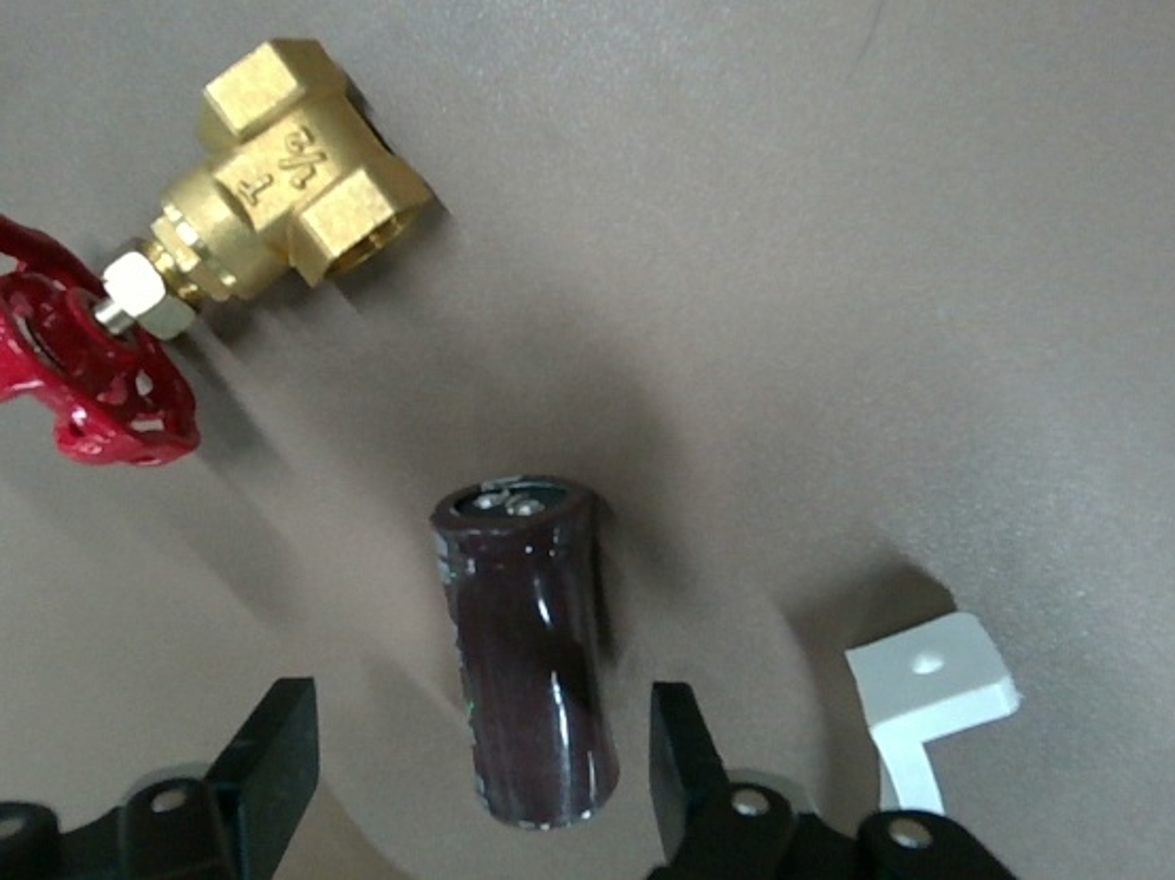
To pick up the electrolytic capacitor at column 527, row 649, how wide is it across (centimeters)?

2.6 centimeters

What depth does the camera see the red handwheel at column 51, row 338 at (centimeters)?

13.5 centimeters

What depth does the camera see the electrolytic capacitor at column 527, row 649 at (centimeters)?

14.3 centimeters

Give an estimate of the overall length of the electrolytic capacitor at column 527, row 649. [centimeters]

6.5 centimeters

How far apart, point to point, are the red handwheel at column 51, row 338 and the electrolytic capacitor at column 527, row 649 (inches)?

3.8 inches

